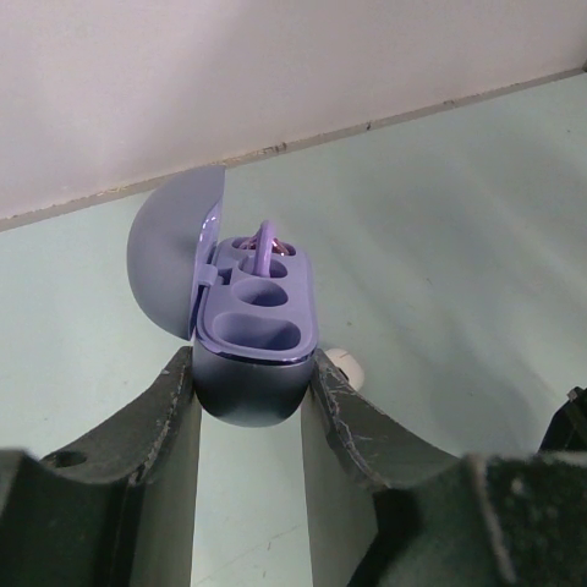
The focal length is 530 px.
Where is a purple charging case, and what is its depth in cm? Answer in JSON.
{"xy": [225, 292], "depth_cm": 12.6}
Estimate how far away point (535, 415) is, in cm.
46.7
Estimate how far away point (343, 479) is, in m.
0.03
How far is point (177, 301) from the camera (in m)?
0.13
